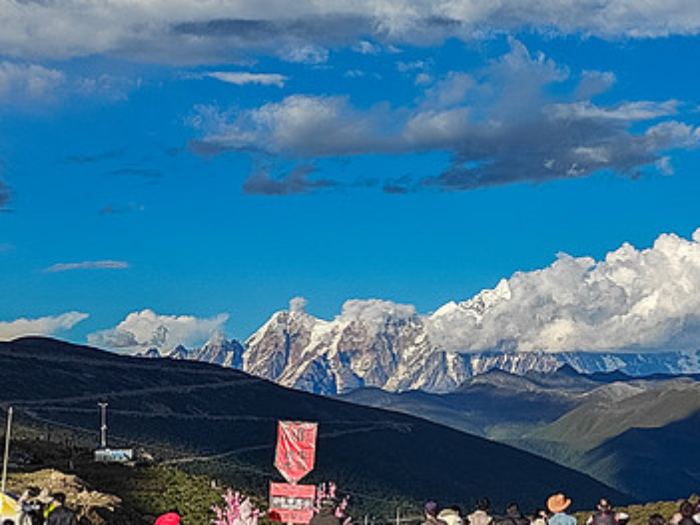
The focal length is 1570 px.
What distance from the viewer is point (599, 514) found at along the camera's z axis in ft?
84.5

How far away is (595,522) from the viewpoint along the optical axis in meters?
25.0

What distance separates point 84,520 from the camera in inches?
2187

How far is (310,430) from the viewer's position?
1111 inches

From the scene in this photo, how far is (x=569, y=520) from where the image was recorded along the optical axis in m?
25.4

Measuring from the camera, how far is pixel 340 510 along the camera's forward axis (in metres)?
24.4
